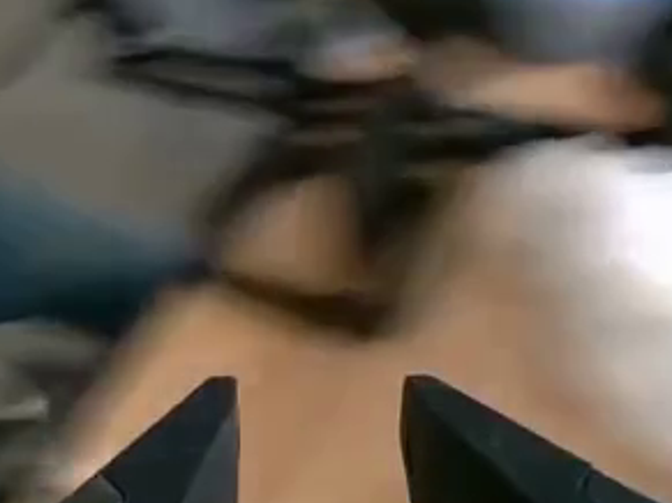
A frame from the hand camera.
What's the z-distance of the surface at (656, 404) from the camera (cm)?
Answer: It's about 56.4cm away.
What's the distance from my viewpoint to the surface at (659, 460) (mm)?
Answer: 567mm, roughly.
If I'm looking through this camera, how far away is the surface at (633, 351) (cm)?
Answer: Approximately 57.5cm.
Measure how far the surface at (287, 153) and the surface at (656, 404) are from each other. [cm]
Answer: 40.8cm
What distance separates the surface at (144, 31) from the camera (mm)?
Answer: Somewhere near 883mm.
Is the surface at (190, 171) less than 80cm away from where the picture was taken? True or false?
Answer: False.
